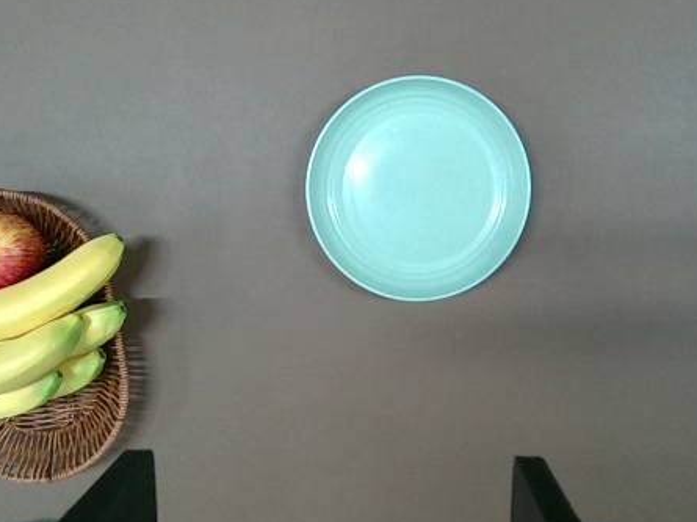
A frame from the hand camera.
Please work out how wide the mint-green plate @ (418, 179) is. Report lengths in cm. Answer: 19.9 centimeters
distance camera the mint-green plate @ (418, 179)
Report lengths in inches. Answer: 21.8 inches
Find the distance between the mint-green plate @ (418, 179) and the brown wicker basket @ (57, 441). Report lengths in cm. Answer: 43.4 centimeters
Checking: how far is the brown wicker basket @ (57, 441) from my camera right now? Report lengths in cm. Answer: 59.1 centimeters
